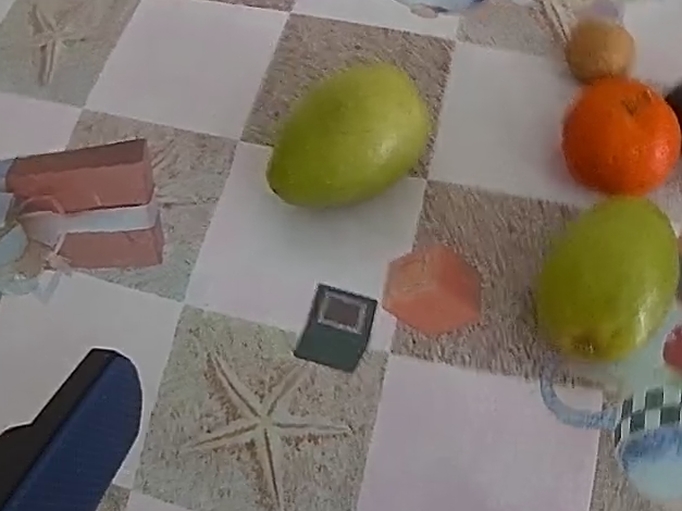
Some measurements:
If you rotated the image a full 360 degrees, which side of the green fruit at 355,132 would the orange at 620,126 be on, right or left?
Answer: Right
If the green fruit at 355,132 should be pushed away from the orange at 620,126, do the fingers go on its right or left side in the camera image?
Answer: Right
